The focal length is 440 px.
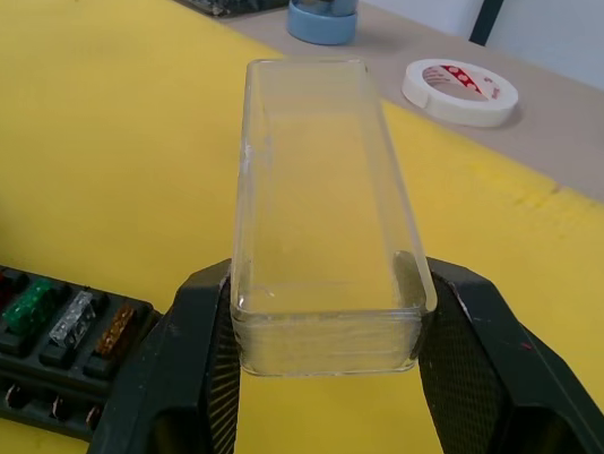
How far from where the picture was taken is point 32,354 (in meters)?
0.14

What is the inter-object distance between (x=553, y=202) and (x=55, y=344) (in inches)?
11.37

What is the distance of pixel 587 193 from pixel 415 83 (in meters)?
0.17

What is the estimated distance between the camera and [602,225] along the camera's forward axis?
27.8 centimetres

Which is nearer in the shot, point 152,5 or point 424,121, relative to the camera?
point 424,121

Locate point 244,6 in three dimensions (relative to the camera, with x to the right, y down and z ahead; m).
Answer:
(-0.068, -0.264, 0.535)

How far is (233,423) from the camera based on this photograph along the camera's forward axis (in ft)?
0.25

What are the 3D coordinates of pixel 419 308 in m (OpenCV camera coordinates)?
(0.019, 0.014, 0.075)

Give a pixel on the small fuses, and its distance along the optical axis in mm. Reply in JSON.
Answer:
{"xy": [27, 303], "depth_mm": 151}

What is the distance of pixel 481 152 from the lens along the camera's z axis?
325 millimetres

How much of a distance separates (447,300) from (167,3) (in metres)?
0.49

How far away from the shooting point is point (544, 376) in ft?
0.20

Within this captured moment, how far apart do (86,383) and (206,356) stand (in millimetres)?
102

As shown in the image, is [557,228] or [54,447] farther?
[557,228]

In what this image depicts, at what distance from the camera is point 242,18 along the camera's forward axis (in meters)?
0.53

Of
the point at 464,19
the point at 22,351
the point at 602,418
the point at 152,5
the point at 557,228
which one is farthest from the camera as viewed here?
the point at 464,19

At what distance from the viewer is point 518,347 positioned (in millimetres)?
64

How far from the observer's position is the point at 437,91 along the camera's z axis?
40.9 cm
